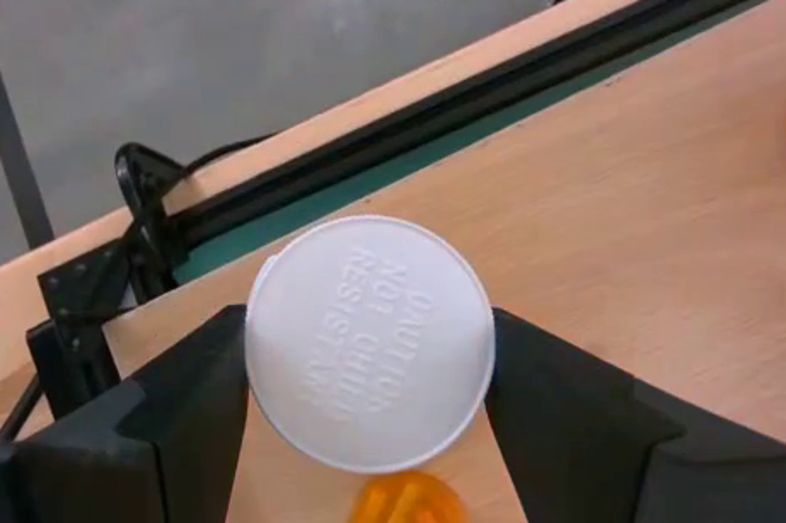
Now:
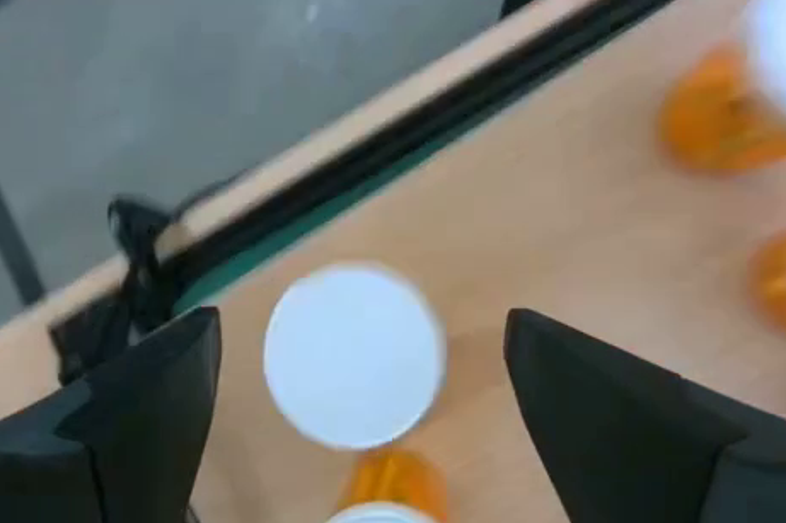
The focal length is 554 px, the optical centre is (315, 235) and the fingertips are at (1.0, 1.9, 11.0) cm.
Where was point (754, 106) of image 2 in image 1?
out of view
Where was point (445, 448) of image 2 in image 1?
[473, 479]
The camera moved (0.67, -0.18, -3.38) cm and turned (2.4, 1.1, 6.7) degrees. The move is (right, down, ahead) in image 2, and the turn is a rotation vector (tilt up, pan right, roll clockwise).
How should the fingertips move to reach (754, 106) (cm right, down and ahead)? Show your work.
Same point in image 1: out of view, so can't triangulate
Depth ~ 14.2 cm
Right of the camera = (x - centre x) * depth / focal length = (754 - 315) * 14.2 / 554 = 11.3 cm
Down from the camera = (y - centre y) * depth / focal length = (106 - 235) * 14.2 / 554 = -3.3 cm
Offset = (right, down, depth) - fingertips = (11.3, -3.3, 14.2) - (1.0, 1.9, 11.0) = (10.3, -5.2, 3.2) cm
Would the fingertips close on that exact spot? no
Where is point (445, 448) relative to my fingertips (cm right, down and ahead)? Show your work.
Same point in image 1: (473, 479)
Lens distortion: small
Without the rotation = (473, 479) rotated by (-2.4, -1.1, -6.7) degrees = (493, 486)
Shift in x = 493 - 445 = 48 px
Pixels from centre = 493 - 315 = 178 px
Depth = (focal length * move right - pixels from centre * move ahead) / shift = (554 * 0.67 - 178 * (-3.38)) / 48 = (371.18 - (-601.64)) / 48 = 972.82 / 48 = 20.3 cm
Right of the camera = (x - centre x) * depth / focal length = (445 - 315) * 20.3 / 554 = 4.8 cm
Down from the camera = (y - centre y) * depth / focal length = (448 - 235) * 20.3 / 554 = 7.8 cm
Offset = (right, down, depth) - fingertips = (4.8, 7.8, 20.3) - (1.0, 1.9, 11.0) = (3.8, 5.9, 9.3) cm
Would the fingertips close on that exact spot? no
